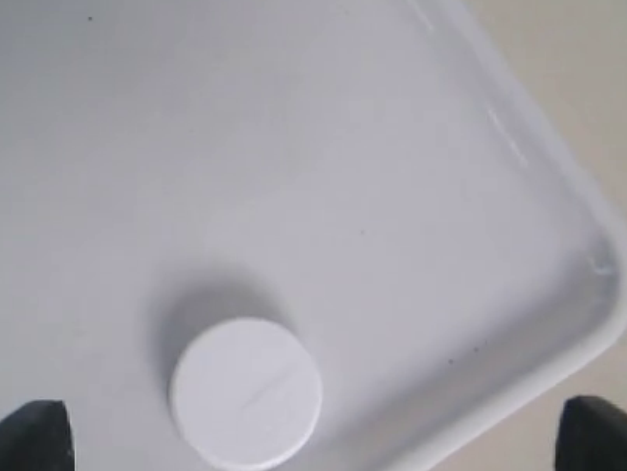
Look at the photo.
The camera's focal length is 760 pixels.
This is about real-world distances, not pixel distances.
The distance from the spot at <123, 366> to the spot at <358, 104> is 109mm.
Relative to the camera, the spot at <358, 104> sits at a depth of 248mm.
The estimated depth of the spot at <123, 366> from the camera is 211mm.
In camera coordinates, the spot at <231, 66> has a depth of 246mm.
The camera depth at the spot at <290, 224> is 231mm.
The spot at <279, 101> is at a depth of 244mm.
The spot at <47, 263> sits 217mm from the camera.
